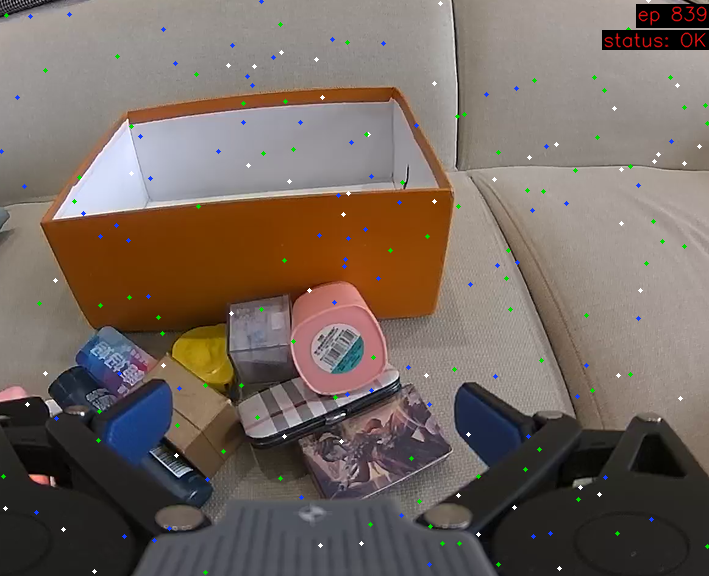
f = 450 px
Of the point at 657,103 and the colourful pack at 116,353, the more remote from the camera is the point at 657,103.
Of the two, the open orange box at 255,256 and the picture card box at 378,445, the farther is the open orange box.
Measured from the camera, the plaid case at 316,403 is 243 millimetres away.
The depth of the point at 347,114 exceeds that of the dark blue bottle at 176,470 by 240 millimetres.
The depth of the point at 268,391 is 250 millimetres.
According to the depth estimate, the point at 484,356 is 334 millimetres from the camera.
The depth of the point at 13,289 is 382 millimetres.
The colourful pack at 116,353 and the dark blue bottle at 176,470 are 107 millimetres apart.
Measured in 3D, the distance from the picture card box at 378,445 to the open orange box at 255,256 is 153 millimetres.
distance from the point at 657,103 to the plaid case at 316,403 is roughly 672 millimetres
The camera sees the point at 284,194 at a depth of 498 millimetres.
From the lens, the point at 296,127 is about 459 millimetres away.
